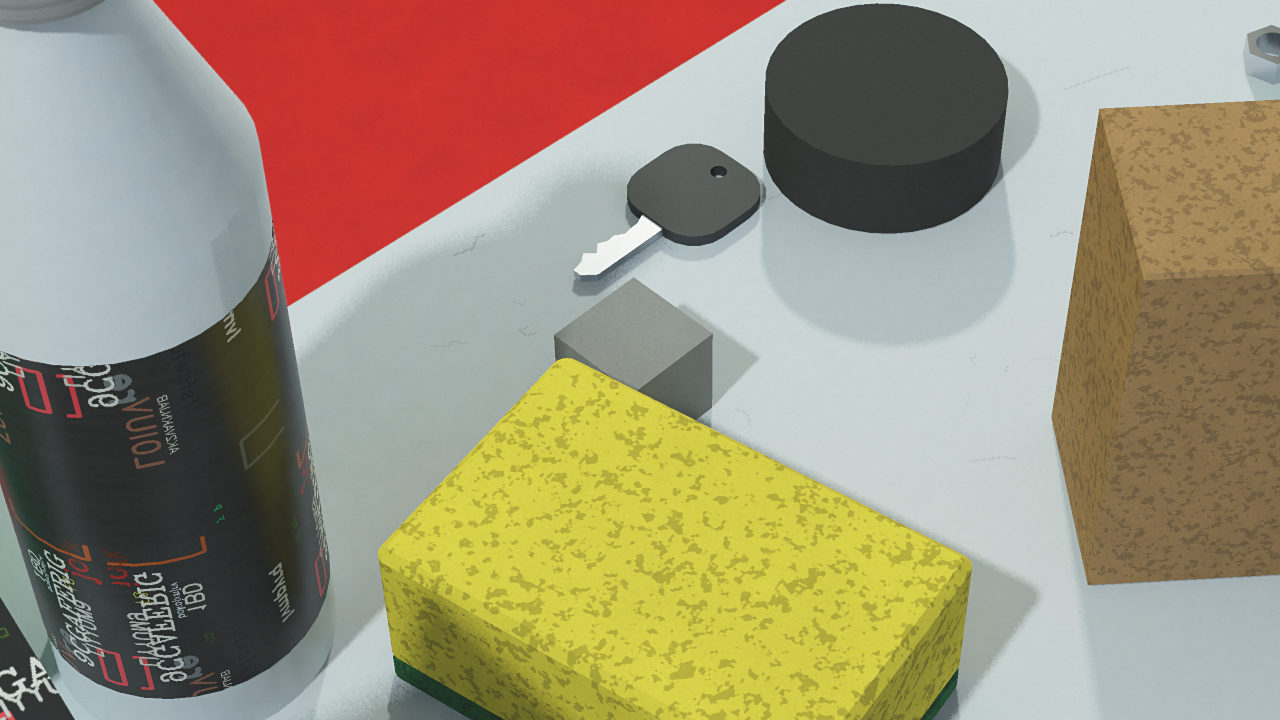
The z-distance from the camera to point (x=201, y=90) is 42.3 cm.
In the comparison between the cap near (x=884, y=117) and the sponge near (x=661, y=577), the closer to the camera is the sponge.
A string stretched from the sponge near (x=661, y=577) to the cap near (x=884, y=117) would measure 15.7 cm.
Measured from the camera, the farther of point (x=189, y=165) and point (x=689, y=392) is point (x=689, y=392).
